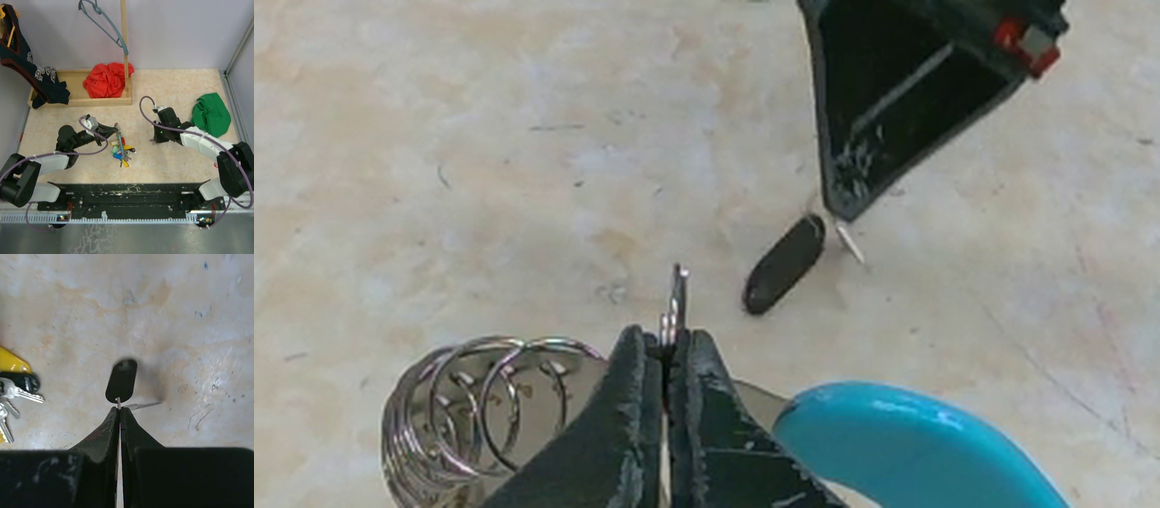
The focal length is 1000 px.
How far laterally do the gripper fingers have to travel to be aligned with the black-tagged key at <786, 266> (cm)? Round it. Answer in JSON. Count right as positive. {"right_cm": 4}
Tell me the distance between the camera and the black-tagged key at <786, 266>. Measure in cm. Round it. Answer in JSON. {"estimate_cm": 37}
